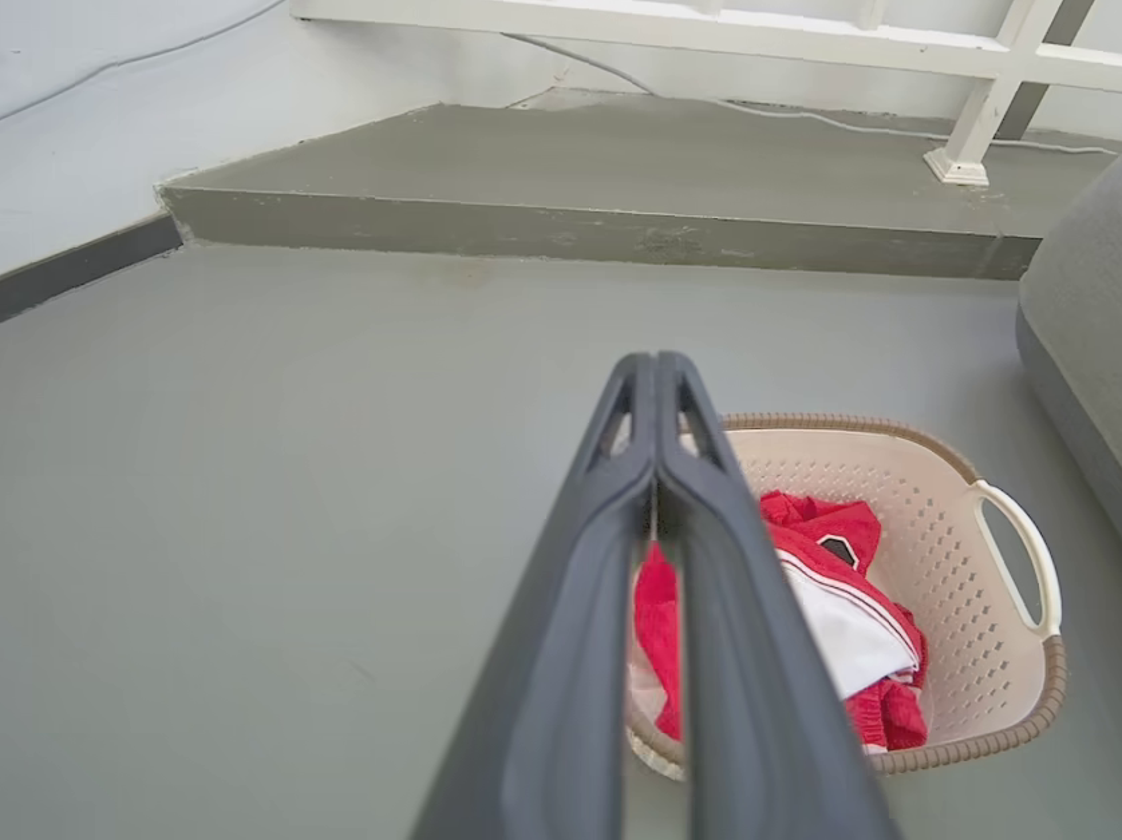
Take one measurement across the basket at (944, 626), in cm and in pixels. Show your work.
Actual size ≈ 23.0 cm
Edges: (854, 417), (998, 751)
Size in pixels = √((998 - 854)² + (751 - 417)²) = 364 px
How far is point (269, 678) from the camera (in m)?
0.461
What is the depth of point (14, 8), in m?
0.541
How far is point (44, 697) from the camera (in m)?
0.433
